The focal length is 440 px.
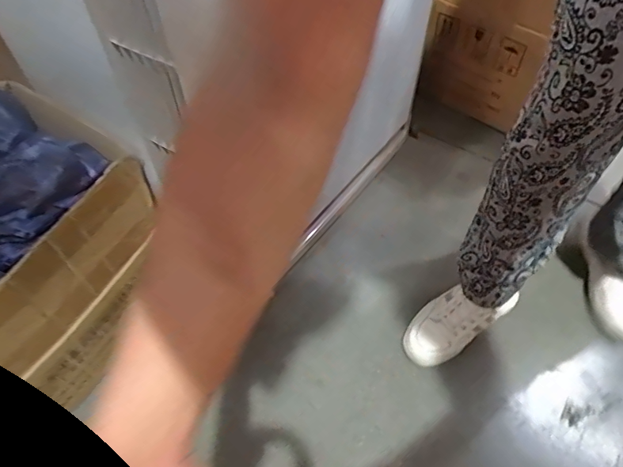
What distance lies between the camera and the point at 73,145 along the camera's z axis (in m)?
0.609

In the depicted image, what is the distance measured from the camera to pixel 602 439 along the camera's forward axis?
65.9cm

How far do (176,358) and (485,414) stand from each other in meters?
0.617

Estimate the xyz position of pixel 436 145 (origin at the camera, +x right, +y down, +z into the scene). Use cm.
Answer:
(28.9, -20.3, 102.5)

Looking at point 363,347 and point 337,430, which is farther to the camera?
point 363,347

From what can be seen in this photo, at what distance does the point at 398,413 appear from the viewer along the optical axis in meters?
0.689

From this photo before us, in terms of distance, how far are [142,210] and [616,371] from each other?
77.8cm

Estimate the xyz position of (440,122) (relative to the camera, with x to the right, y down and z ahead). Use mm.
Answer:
(294, -253, 1011)

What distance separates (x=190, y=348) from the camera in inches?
8.45

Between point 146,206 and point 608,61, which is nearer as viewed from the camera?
point 608,61

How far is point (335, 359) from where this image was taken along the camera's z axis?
0.731 meters

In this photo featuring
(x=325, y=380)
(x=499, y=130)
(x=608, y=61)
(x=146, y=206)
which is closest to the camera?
(x=608, y=61)

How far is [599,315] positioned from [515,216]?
0.319m

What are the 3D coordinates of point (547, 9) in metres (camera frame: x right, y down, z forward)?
(0.444, -0.422, 0.837)

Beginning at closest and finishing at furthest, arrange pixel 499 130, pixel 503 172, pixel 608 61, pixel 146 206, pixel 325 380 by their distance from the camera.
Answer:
pixel 608 61
pixel 503 172
pixel 146 206
pixel 325 380
pixel 499 130

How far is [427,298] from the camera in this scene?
78.7 cm

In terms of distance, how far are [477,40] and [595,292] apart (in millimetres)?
560

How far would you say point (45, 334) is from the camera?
1.825 ft

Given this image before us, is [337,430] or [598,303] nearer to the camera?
[337,430]

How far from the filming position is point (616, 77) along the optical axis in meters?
0.406

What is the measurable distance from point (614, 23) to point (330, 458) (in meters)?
0.625

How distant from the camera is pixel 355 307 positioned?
31.41 inches

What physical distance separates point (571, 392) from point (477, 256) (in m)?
0.255
